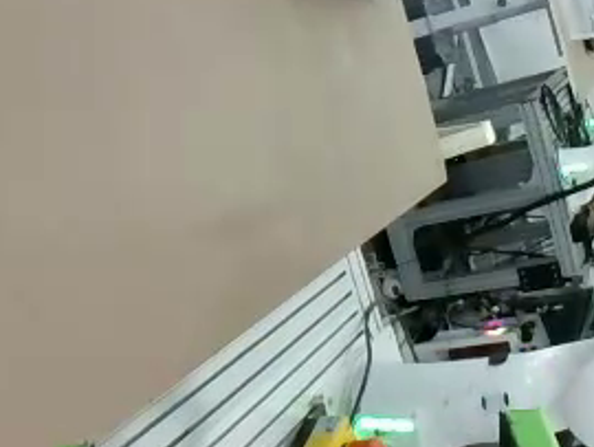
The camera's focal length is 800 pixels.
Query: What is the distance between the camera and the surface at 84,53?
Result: about 0.535 m
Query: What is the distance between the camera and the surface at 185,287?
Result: about 0.590 m
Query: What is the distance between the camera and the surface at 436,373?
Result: about 1.002 m
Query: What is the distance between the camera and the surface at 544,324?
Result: about 2.709 m
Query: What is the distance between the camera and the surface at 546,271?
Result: about 2.631 m
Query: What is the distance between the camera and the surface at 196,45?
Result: about 0.654 m
